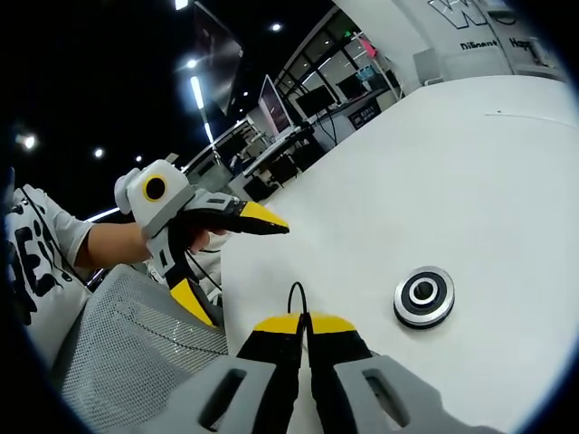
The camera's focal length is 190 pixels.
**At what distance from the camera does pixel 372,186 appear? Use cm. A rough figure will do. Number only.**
27

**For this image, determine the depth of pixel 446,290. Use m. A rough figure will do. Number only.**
0.09

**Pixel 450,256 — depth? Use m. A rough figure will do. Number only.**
0.11

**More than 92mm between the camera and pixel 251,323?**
Yes.

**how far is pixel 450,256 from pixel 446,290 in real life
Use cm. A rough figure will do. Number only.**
4

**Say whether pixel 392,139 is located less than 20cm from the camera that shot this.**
No.

